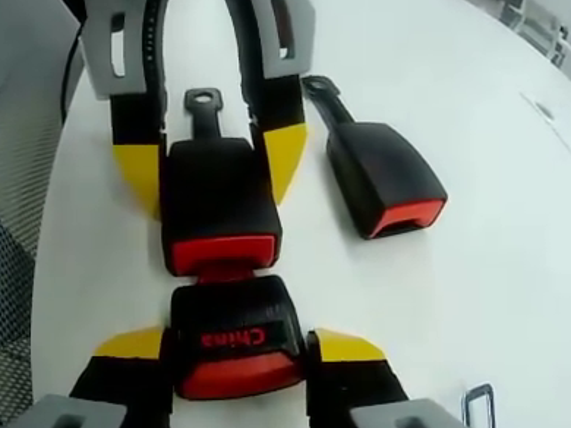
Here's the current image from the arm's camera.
Which is at a greater distance from the camera, the spot at pixel [161, 343] or the spot at pixel [425, 63]?
The spot at pixel [425, 63]

Which is at a greater distance from the camera, the spot at pixel [271, 100] or the spot at pixel [57, 170]?
The spot at pixel [57, 170]

Give me the depth of the spot at pixel [330, 236]. Roughly is fine.
17 centimetres

How far away does the spot at pixel [95, 186] sit from the point where this was shot? Roughly is fine.
16 centimetres

Compute the depth of the spot at pixel [63, 200] in camera coordinates. Roughly is fine.
15 centimetres

How far would I have to move to get from the spot at pixel [271, 100] to the spot at pixel [161, 343] in a straight line? Roughly is fine.
11 centimetres

